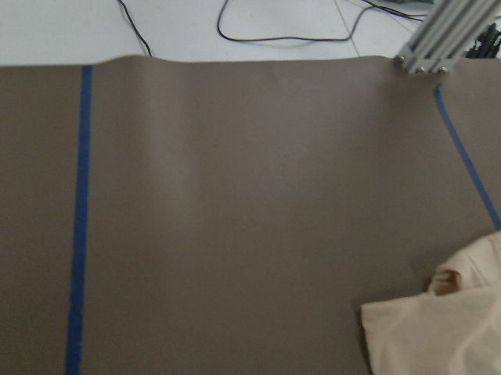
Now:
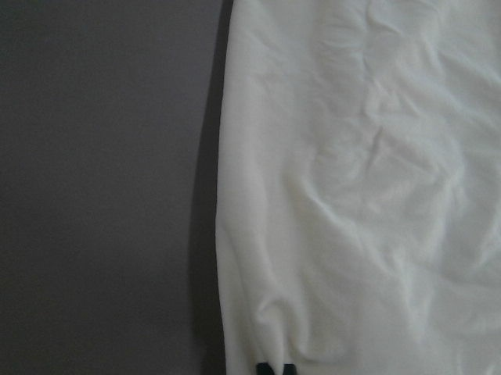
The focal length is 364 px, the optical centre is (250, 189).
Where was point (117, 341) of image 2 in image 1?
out of view
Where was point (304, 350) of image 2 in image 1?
out of view
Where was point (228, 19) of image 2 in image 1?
out of view
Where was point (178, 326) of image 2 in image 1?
out of view
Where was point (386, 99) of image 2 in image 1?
out of view
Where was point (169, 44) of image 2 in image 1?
out of view
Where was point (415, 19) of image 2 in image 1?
out of view
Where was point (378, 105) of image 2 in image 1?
out of view
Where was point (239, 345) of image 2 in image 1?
out of view
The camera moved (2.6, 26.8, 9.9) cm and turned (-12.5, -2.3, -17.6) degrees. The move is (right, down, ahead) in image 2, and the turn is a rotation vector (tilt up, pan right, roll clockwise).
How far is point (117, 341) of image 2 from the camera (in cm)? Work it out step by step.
Match in image 1: out of view, so can't triangulate
Depth ~ 15.4 cm
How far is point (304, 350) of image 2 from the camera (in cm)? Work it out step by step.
Match in image 1: out of view, so can't triangulate
Depth ~ 16.5 cm
